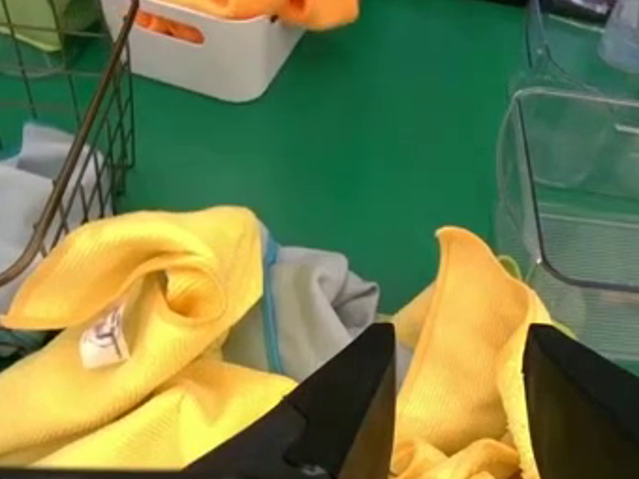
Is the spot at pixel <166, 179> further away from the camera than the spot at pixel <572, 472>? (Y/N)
Y
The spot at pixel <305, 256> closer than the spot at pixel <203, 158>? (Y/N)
Y
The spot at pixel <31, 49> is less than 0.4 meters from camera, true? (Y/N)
N
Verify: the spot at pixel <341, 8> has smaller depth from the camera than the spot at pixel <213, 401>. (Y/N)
N
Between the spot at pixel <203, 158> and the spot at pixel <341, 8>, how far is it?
Approximately 0.161 meters
